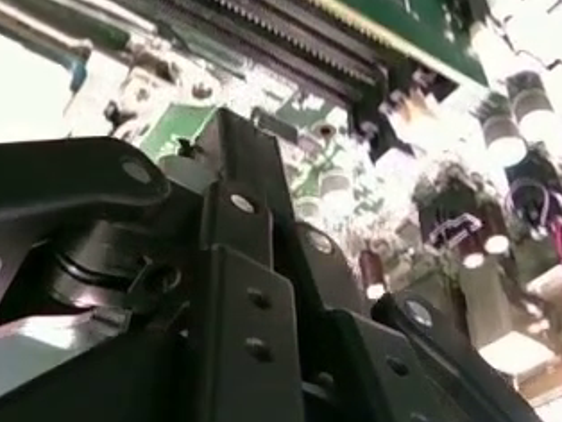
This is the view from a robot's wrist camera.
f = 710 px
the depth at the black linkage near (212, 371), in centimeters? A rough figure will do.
8 cm
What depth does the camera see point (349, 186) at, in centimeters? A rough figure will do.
18 cm
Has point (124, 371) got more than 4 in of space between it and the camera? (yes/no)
no
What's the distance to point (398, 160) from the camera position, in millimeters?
159 mm
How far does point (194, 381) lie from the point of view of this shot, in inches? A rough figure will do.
3 in
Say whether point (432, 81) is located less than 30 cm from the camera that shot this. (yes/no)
yes
